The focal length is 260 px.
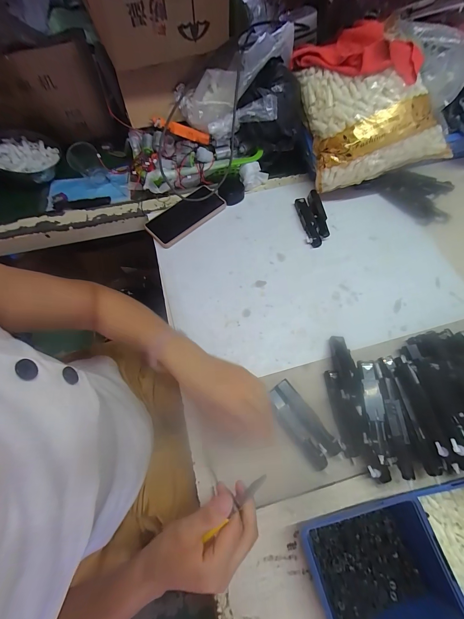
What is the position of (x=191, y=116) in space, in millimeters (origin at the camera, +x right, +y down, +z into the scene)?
(-79, -378, 512)

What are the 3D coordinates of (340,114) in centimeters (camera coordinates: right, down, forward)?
(19.7, -35.5, 47.6)

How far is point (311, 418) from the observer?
0.385 meters

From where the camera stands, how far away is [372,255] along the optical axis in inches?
20.65

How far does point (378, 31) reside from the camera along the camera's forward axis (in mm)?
473

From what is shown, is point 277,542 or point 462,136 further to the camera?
point 462,136

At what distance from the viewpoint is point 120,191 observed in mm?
567

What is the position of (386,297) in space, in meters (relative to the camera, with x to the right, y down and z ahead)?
(0.284, -0.021, 0.481)

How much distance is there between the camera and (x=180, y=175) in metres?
0.524

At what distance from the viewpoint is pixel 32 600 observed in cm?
19.5

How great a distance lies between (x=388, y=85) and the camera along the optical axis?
0.453 m

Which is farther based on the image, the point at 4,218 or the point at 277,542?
the point at 4,218

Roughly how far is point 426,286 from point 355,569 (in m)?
0.452

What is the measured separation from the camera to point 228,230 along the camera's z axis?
1.725 ft

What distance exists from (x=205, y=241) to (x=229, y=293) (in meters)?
0.120

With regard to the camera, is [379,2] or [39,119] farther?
[379,2]

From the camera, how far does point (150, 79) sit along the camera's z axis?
47.9 cm

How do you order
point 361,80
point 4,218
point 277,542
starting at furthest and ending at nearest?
1. point 4,218
2. point 361,80
3. point 277,542

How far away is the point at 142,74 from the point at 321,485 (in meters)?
0.729

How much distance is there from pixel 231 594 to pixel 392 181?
2.481 feet

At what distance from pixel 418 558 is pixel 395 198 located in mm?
606

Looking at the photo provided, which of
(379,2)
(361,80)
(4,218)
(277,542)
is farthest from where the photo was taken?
(379,2)

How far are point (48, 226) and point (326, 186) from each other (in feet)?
1.856
